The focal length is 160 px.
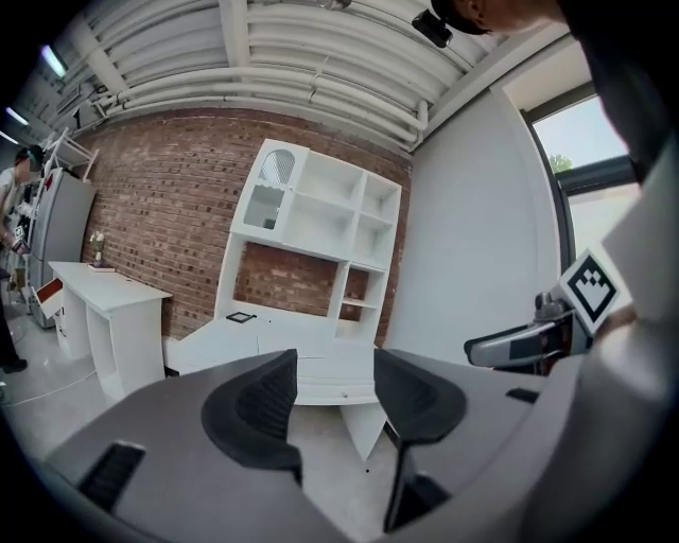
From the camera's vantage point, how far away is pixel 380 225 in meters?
1.141

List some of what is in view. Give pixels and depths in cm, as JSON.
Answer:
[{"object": "desk", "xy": [229, 337], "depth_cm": 63.9}]

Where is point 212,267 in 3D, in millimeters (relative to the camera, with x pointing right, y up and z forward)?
(-954, 26, 1027)

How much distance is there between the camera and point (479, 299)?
0.720 metres

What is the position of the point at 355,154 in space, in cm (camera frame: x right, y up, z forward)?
(15.6, 111.7, 132.9)

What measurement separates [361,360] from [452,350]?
1.858 feet

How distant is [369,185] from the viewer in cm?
112.1

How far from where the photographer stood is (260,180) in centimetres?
81.4

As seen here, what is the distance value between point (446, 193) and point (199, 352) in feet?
5.714

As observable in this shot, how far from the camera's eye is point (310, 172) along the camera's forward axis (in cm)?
108.7

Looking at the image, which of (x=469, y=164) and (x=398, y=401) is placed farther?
(x=469, y=164)

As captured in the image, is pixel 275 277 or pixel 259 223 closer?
pixel 259 223

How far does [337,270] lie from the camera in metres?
1.159

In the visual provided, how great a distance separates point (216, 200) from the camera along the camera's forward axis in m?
1.022

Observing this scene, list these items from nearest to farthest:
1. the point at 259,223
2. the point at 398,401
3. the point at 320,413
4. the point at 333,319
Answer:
1. the point at 398,401
2. the point at 259,223
3. the point at 333,319
4. the point at 320,413

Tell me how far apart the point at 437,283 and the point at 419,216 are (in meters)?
0.643

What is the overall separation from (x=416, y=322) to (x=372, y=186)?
3.594 ft

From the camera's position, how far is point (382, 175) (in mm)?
1397
